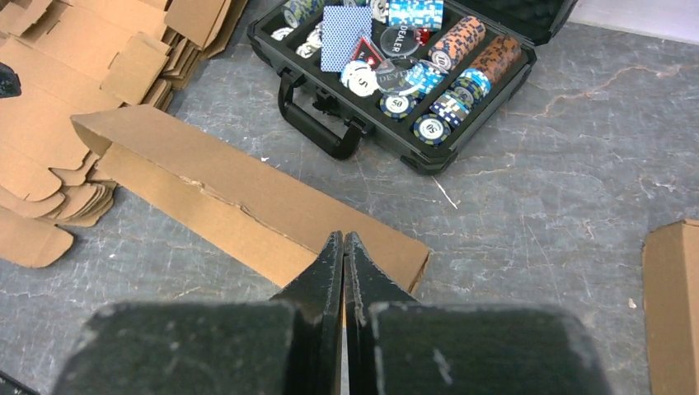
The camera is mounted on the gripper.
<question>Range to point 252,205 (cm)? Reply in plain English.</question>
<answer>In camera coordinates, point 252,205 has a depth of 21.8 centimeters.</answer>
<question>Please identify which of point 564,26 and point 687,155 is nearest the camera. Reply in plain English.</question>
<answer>Measured from the camera, the closer of point 564,26 and point 687,155 is point 687,155.</answer>
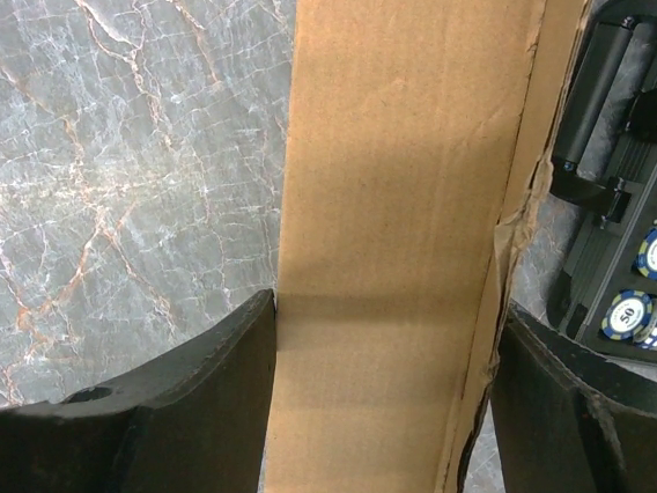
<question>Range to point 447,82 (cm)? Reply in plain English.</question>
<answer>In camera coordinates, point 447,82 has a depth of 12.4 centimeters.</answer>
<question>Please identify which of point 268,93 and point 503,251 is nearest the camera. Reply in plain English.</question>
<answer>Measured from the camera, the closer of point 268,93 and point 503,251 is point 503,251.</answer>
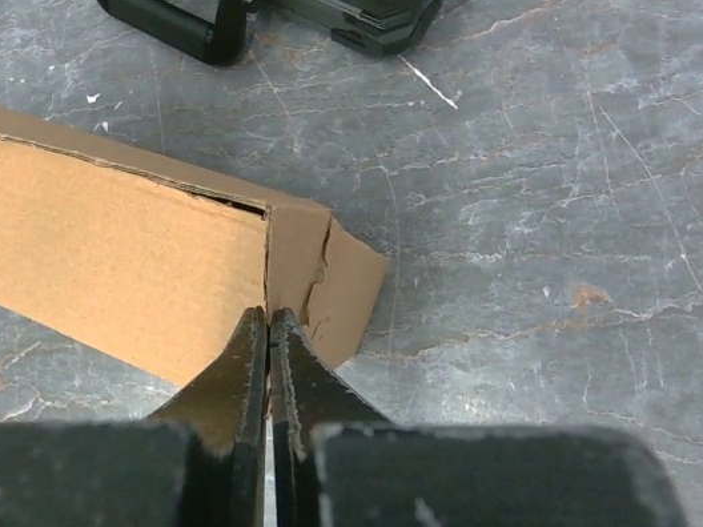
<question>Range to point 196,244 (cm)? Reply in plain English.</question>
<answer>In camera coordinates, point 196,244 has a depth of 16.5 centimeters.</answer>
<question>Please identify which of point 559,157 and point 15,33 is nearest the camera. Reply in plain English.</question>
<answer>Measured from the camera, the closer of point 559,157 and point 15,33 is point 559,157.</answer>
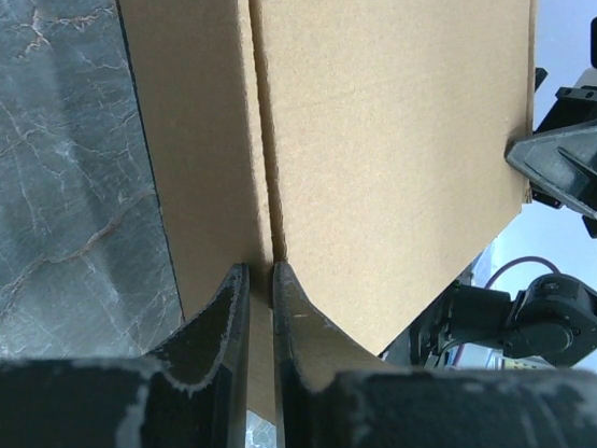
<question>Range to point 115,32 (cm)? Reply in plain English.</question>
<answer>In camera coordinates, point 115,32 has a depth of 15.4 centimeters.</answer>
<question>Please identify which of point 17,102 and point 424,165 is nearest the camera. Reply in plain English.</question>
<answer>Measured from the camera, the closer of point 17,102 and point 424,165 is point 17,102.</answer>
